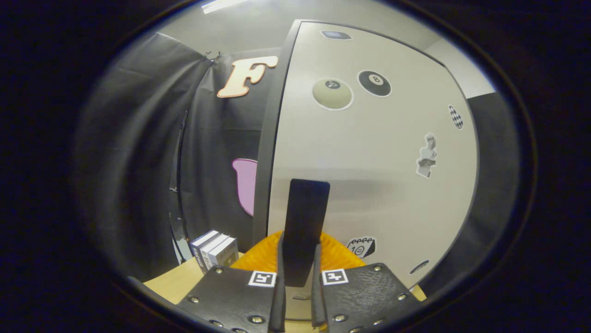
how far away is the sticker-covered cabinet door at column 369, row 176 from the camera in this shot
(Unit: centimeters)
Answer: 13.5
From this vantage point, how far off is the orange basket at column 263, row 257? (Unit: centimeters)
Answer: 8.6
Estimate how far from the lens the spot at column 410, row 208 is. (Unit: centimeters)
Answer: 13.4
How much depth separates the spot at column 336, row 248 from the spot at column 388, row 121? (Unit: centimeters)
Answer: 3.2
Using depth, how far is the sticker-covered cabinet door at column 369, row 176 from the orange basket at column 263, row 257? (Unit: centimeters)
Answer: 12.1
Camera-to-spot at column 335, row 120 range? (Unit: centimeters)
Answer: 13.4
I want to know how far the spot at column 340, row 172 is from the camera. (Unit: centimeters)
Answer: 13.6
